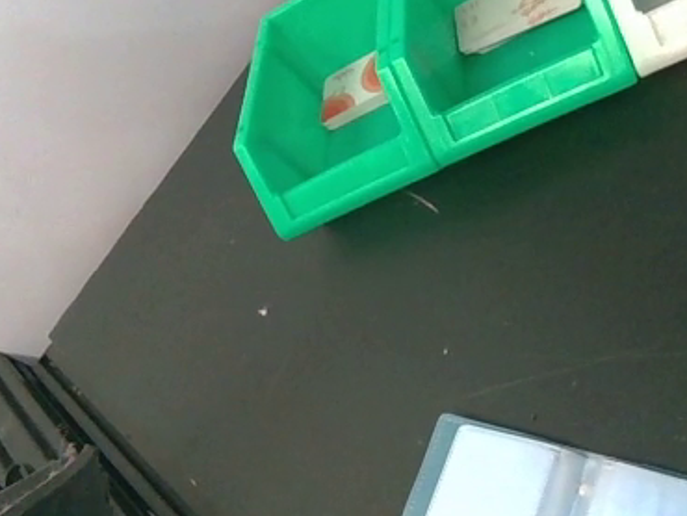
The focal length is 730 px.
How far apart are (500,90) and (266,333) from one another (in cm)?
21.5

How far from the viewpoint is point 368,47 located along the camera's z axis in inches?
21.90

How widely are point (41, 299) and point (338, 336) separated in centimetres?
40.2

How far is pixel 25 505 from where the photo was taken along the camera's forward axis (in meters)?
0.082

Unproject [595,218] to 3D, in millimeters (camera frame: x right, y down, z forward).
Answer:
(130, -21, 363)

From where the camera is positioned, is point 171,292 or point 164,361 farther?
point 171,292

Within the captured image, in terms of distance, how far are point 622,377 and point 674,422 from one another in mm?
31

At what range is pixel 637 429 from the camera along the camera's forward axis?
0.293 m

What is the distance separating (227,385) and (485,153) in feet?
0.722

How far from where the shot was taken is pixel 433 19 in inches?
18.60

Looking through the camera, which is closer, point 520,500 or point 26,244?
point 520,500

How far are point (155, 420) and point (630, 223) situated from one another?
337 mm

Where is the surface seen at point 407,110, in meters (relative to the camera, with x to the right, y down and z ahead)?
(0.037, -0.083, 0.405)

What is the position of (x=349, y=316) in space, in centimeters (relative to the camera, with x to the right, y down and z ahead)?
(0.5, 3.5, 43.9)

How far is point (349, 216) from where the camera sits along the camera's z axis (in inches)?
19.32

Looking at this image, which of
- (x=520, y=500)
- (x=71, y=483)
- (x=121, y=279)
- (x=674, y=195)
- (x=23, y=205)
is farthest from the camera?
(x=23, y=205)

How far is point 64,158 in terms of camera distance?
70.3cm

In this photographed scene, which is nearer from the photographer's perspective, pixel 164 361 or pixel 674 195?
pixel 674 195

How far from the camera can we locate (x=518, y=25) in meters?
0.469

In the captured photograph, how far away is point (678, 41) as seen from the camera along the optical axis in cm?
34.4

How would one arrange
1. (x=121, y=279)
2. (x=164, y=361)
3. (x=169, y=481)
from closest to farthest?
(x=169, y=481) → (x=164, y=361) → (x=121, y=279)

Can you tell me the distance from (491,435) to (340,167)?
19.3 cm

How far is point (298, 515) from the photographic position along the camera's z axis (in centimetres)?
38.6
